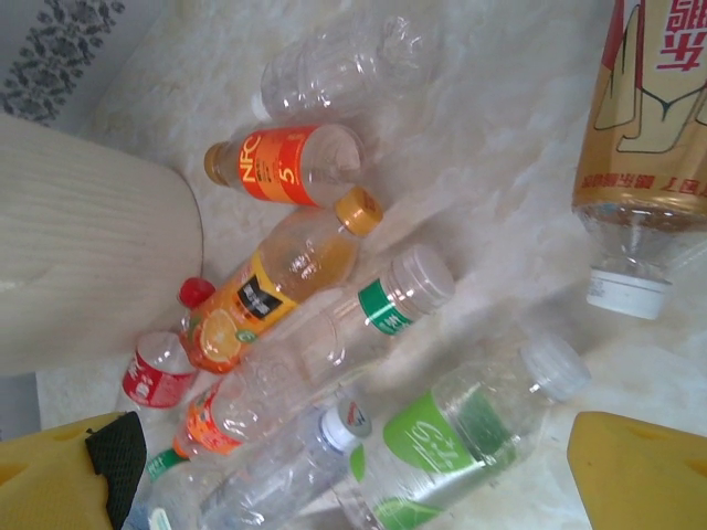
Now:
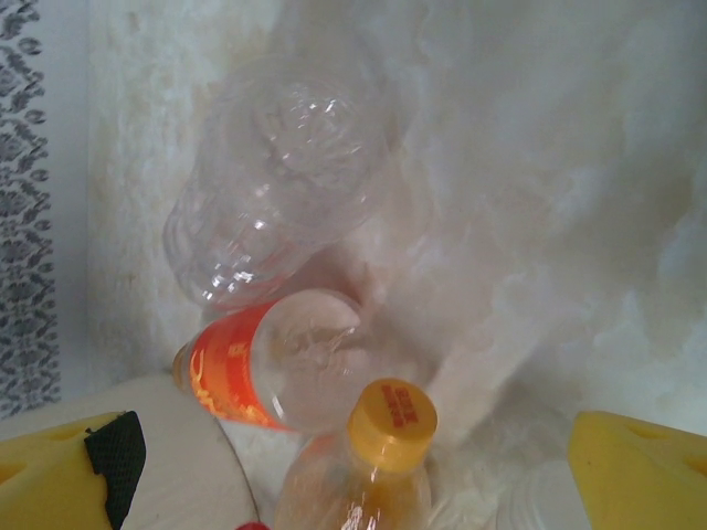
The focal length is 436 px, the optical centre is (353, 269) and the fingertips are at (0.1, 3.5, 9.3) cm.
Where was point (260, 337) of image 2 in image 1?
[312, 137]
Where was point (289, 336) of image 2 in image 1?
[325, 150]
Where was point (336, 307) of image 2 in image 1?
[352, 151]
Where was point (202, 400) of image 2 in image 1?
[243, 165]
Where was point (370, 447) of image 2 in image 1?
[349, 210]
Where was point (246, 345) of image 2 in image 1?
[305, 136]
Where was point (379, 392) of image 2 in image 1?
[362, 192]
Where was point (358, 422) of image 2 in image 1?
[346, 199]
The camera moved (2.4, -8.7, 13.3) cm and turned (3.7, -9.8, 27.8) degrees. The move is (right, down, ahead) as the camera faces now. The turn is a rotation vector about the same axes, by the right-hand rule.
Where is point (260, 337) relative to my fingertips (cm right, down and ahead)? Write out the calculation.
In image 1: (312, 137)
Lens distortion: small
Without the rotation = (312, 137) rotated by (-3.7, 9.8, -27.8) degrees = (335, 183)
Disparity in y = 183 - 337 = -154 px
Pixels from centre = 183 - 269 = -86 px
Depth = (focal length × move down - pixels from centre × move ahead) / disparity = (436 × (-8.7) - (-86) × 13.3) / (-154) = (-3793.2 - (-1143.8)) / (-154) = -2649.4 / (-154) = 17.2 cm
Right of the camera = (x - centre x) × depth / focal length = (260 - 353) × 17.2 / 436 = -3.7 cm
Down from the camera = (y - centre y) × depth / focal length = (337 - 269) × 17.2 / 436 = 2.7 cm
Offset = (right, down, depth) - fingertips = (-3.7, 2.7, 17.2) - (0.1, 3.5, 9.3) = (-3.8, -0.8, 7.9) cm
Between the fingers? no
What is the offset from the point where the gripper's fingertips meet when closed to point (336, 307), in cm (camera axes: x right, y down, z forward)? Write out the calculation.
In image 1: (352, 151)
Lens distortion: small
Without the rotation = (352, 151) rotated by (-3.7, 9.8, -27.8) degrees = (376, 176)
Disparity in y = 176 - 307 = -131 px
Pixels from centre = 176 - 269 = -93 px
Depth = (focal length × move down - pixels from centre × move ahead) / disparity = (436 × (-8.7) - (-93) × 13.3) / (-131) = (-3793.2 - (-1236.9)) / (-131) = -2556.3 / (-131) = 19.5 cm
Right of the camera = (x - centre x) × depth / focal length = (336 - 353) × 19.5 / 436 = -0.8 cm
Down from the camera = (y - centre y) × depth / focal length = (307 - 269) × 19.5 / 436 = 1.7 cm
Offset = (right, down, depth) - fingertips = (-0.8, 1.7, 19.5) - (0.1, 3.5, 9.3) = (-0.9, -1.8, 10.2) cm
Between the fingers? no
